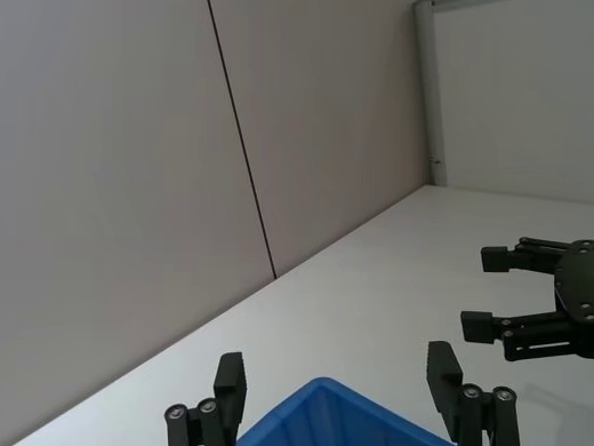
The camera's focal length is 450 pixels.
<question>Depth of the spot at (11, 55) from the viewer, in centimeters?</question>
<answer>Somewhere near 41.0 cm.</answer>
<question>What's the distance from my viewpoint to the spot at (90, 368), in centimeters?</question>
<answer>Its depth is about 50.3 cm.</answer>
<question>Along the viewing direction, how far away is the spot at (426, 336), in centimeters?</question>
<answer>The camera is 49.6 cm from the spot at (426, 336).</answer>
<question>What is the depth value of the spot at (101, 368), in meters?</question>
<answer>The camera is 0.512 m from the spot at (101, 368).</answer>
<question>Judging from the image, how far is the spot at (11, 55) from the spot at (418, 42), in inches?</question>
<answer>approx 26.2 in</answer>
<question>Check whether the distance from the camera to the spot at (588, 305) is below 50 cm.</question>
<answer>Yes</answer>
